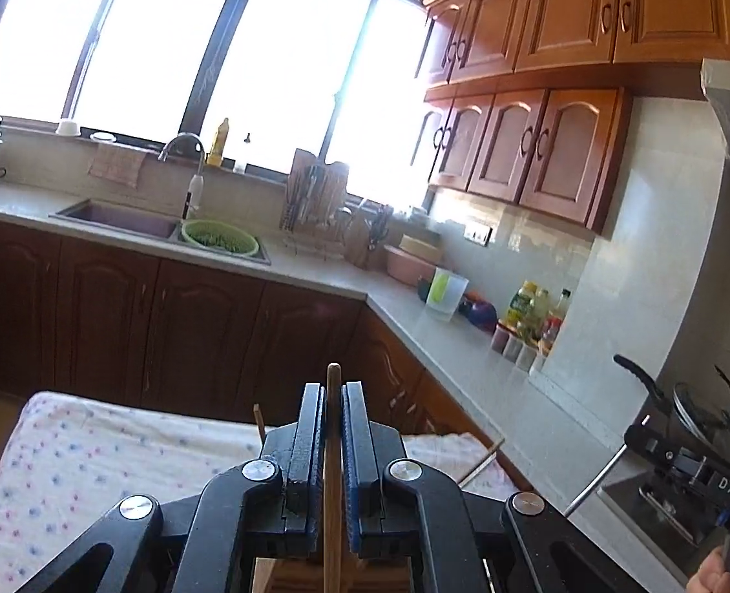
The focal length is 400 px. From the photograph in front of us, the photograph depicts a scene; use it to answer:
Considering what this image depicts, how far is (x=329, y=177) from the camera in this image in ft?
5.25

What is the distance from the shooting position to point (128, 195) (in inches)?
58.04

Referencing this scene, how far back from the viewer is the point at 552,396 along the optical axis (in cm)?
99.1

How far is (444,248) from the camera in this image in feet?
6.67

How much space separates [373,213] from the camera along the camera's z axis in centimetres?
179.0

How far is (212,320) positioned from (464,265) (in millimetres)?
1172

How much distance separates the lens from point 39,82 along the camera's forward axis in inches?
49.56

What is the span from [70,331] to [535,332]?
1593mm

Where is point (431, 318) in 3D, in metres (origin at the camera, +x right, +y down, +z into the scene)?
(0.233, 0.076, 1.391)

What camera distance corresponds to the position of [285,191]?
163.3cm

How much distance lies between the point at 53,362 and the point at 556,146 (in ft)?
6.08

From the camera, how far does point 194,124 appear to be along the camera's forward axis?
1652 mm

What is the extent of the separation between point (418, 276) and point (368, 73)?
1.11 meters

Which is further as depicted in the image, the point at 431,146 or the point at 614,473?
the point at 431,146

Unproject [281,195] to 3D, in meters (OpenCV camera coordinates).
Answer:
(-0.372, -0.456, 1.729)

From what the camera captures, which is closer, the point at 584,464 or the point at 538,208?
the point at 584,464

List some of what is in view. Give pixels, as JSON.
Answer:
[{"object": "wooden chopstick", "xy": [330, 548]}]

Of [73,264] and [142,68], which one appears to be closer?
[73,264]
